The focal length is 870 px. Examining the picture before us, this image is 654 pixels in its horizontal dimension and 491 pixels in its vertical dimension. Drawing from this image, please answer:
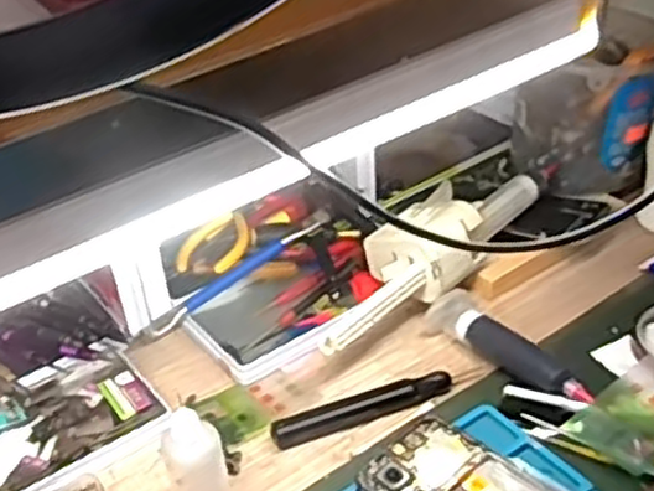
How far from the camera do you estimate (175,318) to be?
2.098 feet

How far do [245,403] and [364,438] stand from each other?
0.284 feet

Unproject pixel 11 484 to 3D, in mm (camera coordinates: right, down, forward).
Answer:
(-201, 153, 534)

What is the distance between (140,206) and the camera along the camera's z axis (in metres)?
0.36

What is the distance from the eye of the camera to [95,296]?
660 mm

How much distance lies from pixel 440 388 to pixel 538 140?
0.25 m

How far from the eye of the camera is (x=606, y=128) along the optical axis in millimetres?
707

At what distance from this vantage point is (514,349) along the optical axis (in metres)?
0.59

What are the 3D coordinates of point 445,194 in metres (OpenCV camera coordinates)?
(0.093, -0.039, 0.710)

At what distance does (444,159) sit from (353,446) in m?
0.39

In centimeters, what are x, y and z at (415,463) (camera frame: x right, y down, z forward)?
(5.3, 13.1, 51.5)

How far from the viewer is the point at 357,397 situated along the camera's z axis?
56.9cm

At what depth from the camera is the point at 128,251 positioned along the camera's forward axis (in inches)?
24.43

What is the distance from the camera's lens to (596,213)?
2.348 feet

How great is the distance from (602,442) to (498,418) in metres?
0.06

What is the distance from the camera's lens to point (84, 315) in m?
0.64

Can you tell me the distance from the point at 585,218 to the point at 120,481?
1.364 feet
